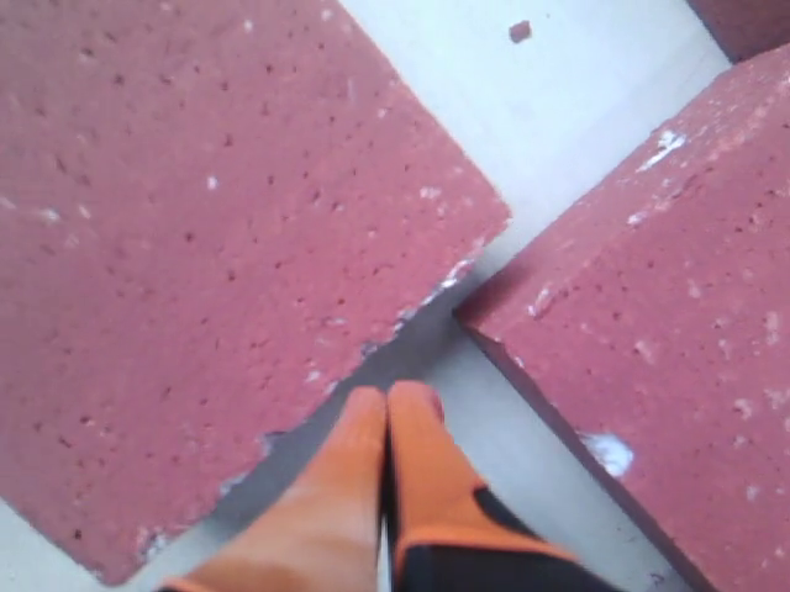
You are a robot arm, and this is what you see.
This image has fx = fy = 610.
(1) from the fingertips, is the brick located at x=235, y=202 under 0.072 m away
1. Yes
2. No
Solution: 1
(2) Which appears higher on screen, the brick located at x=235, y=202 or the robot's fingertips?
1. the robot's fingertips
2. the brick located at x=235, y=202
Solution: 2
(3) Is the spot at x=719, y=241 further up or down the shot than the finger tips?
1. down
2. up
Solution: 2
